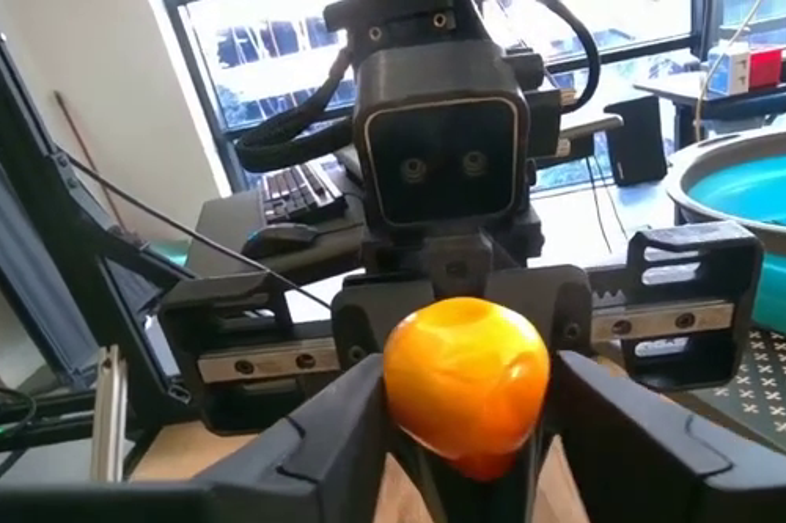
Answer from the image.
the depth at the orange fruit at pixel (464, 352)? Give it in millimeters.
90 mm.
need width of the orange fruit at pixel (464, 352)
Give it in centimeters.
3.1 cm.
